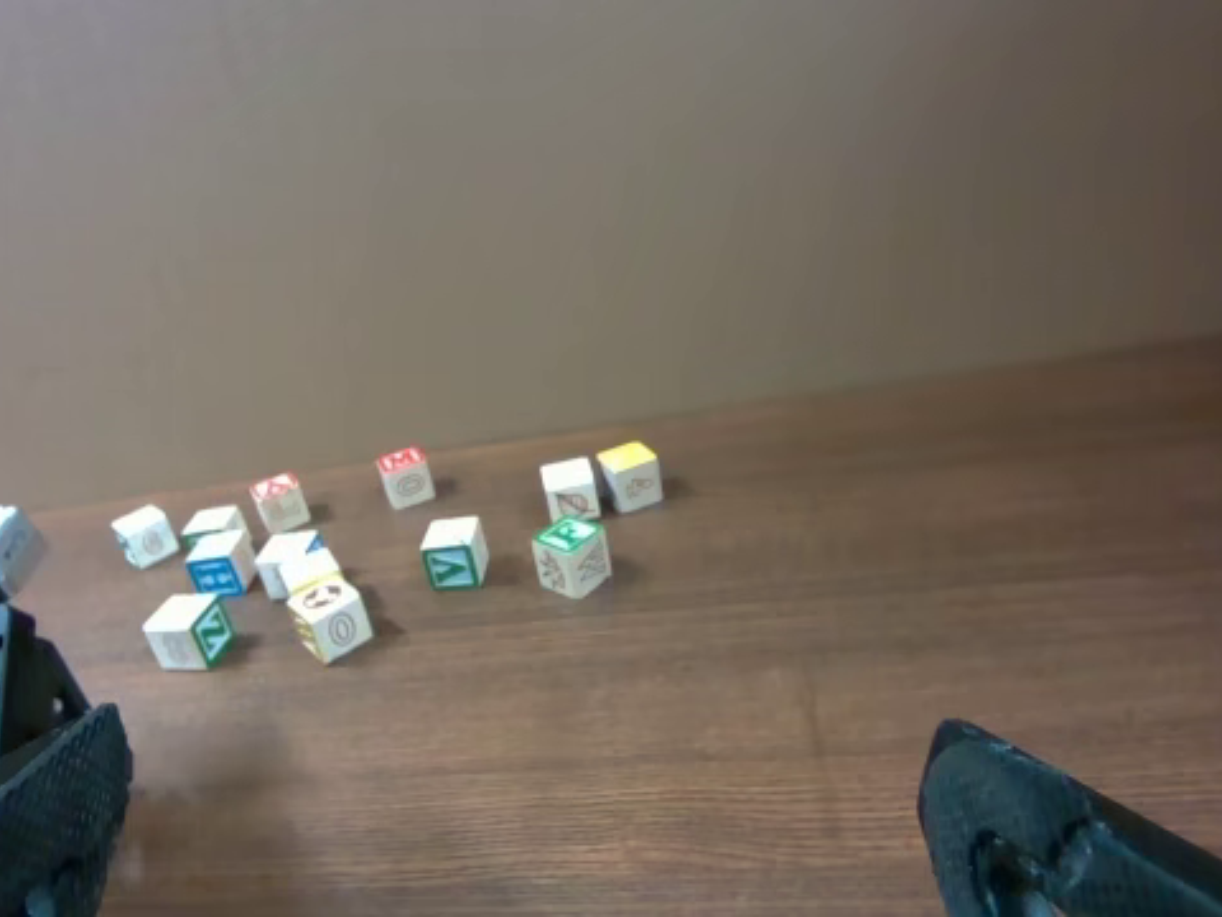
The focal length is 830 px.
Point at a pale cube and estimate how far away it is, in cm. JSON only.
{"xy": [332, 612], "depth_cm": 42.0}
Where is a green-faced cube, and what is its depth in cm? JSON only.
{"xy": [189, 632], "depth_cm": 43.4}
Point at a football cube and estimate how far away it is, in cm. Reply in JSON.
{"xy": [568, 546], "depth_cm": 43.2}
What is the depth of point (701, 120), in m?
0.529
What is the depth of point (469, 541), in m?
0.460
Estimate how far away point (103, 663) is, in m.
0.472
